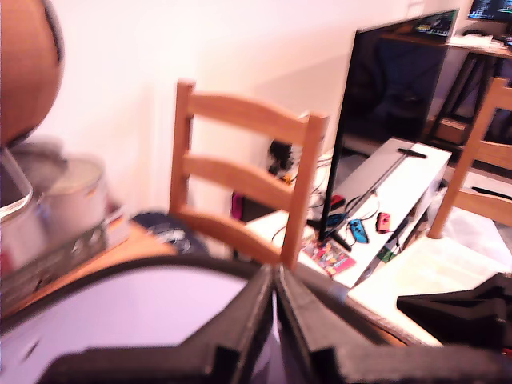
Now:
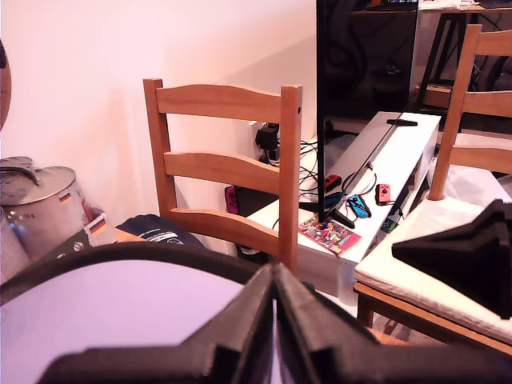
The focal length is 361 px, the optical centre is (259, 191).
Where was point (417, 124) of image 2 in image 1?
[426, 157]
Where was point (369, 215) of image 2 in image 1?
[367, 241]
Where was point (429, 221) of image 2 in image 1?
[425, 258]
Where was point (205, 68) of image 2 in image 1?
[234, 75]
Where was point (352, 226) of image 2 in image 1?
[349, 250]
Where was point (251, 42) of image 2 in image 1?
[282, 55]
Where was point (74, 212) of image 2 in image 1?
[96, 206]
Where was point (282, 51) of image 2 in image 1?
[309, 67]
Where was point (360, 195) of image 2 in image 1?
[361, 220]
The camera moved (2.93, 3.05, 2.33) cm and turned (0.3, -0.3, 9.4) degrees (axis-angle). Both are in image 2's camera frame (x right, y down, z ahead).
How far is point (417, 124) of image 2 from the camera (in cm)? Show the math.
Match in image 1: (426, 157)
Lens distortion: small
Without the rotation = (426, 157) rotated by (-0.3, 0.3, -9.4) degrees = (421, 132)
Shift in y = 132 - 124 = 8 px, too small to triangulate
Depth by eye ≈ 167.1 cm
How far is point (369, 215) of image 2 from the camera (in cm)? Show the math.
Match in image 1: (367, 241)
Lens distortion: small
Without the rotation = (367, 241) rotated by (-0.3, 0.3, -9.4) degrees = (376, 224)
Shift in y = 224 - 215 = 9 px, too small to triangulate
Depth by eye ≈ 110.0 cm
